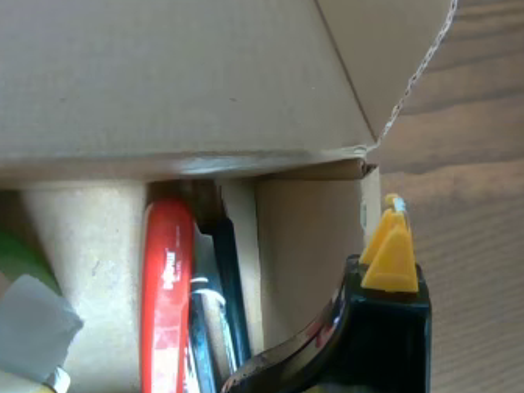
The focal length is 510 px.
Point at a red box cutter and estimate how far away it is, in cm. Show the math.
Position in the image: (167, 272)
Edges: (141, 318), (188, 321)
Size in the image = sqrt((188 - 141)**2 + (321 - 318)**2) = 47 px
Physical size ~ 1.6 cm
Depth = focal length * physical size / size in the image = 510 * 1.6 / 47 = 17.4 cm
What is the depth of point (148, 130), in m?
0.10
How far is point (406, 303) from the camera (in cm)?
7.4
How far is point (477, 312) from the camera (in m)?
0.25
